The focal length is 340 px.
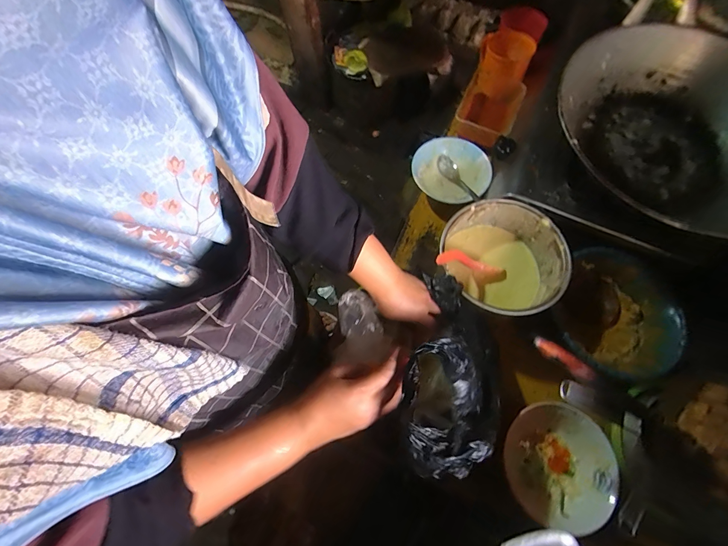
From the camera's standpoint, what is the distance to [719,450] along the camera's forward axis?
0.411 metres

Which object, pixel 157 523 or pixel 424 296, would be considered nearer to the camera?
pixel 424 296

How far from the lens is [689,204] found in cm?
56.8

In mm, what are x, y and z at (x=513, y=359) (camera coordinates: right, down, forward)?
(263, 151, 597)

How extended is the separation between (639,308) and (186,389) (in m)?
0.720

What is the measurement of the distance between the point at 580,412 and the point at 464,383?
0.252 meters

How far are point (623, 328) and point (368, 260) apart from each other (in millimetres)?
496

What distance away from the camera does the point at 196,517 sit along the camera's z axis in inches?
11.60

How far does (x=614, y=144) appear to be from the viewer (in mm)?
596

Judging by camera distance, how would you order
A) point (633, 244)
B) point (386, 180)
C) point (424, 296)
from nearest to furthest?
point (424, 296)
point (633, 244)
point (386, 180)

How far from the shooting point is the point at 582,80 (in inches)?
23.28

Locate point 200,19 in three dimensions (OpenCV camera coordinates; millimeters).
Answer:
(-110, -170, 228)

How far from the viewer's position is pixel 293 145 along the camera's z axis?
343mm

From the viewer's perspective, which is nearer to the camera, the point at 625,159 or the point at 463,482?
the point at 463,482

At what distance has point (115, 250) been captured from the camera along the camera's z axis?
16.6 cm

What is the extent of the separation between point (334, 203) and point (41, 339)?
301 mm

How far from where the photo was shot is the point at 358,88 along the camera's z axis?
4.933ft

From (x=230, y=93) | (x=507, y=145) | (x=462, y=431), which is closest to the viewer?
(x=230, y=93)

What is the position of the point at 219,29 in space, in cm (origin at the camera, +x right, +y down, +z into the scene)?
(-10.1, -17.1, 23.9)

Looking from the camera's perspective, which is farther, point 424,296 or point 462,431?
point 424,296

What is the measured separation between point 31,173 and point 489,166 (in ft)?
2.244

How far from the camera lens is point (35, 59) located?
11.9 cm

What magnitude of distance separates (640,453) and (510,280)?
30.7 cm
